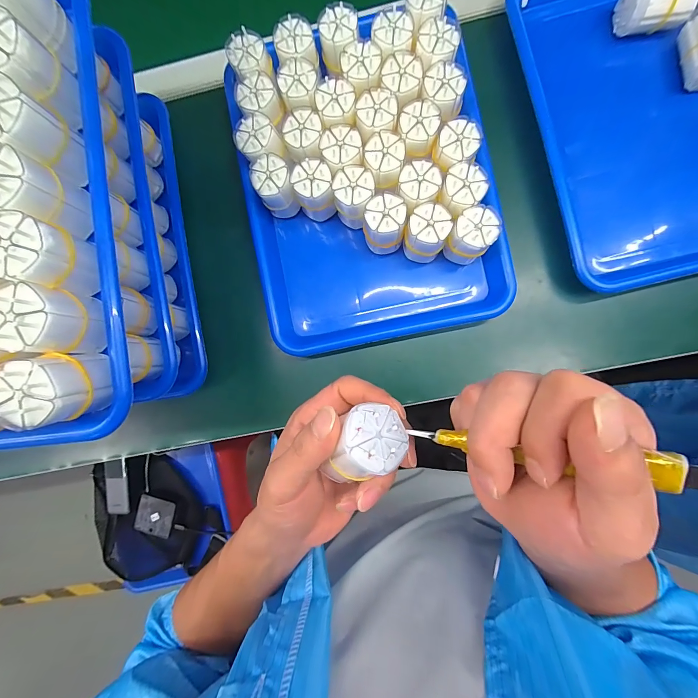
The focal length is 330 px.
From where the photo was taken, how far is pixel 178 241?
350 millimetres

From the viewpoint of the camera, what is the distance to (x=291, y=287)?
0.369 metres

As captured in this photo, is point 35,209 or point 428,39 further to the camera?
point 428,39

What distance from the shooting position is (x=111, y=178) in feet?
0.924

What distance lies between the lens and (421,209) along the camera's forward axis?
299 mm

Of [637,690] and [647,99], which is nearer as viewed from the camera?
[637,690]

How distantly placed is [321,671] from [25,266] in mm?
291

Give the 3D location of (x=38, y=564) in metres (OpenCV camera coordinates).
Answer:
(-1.362, 0.947, 1.464)

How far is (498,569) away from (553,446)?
0.731 ft

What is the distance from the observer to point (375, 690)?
7.81 inches

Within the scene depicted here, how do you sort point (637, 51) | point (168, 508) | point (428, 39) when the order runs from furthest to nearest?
point (168, 508), point (637, 51), point (428, 39)

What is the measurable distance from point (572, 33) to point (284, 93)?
12.62 inches

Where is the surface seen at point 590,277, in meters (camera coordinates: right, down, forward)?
(0.233, -0.069, 0.322)

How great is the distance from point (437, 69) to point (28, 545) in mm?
2137

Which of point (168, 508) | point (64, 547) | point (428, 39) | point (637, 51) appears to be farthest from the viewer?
point (64, 547)

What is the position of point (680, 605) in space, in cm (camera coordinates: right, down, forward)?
(25.6, 19.8, 25.7)

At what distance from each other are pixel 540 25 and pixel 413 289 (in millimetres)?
312

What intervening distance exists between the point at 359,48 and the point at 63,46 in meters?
0.230

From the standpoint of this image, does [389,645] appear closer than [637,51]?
Yes

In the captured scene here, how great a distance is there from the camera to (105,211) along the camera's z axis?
0.723ft

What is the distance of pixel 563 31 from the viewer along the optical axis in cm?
36.0

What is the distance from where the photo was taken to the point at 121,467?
0.671 metres

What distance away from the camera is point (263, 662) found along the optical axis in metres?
0.196
